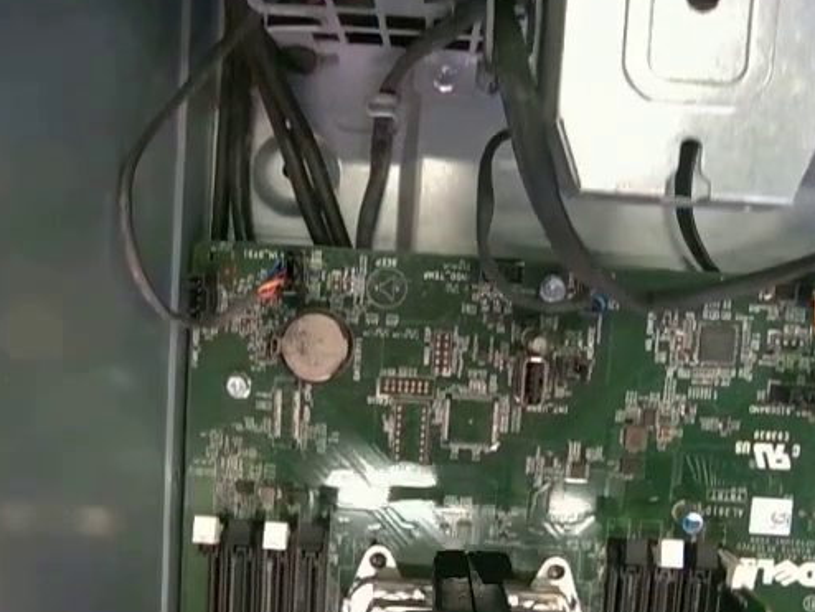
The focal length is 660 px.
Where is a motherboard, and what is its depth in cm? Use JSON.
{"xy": [726, 477], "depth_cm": 20.7}
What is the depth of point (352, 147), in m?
0.22
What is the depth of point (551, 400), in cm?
20.6
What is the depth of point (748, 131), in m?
0.12
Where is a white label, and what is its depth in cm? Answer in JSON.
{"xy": [771, 513], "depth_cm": 20.8}
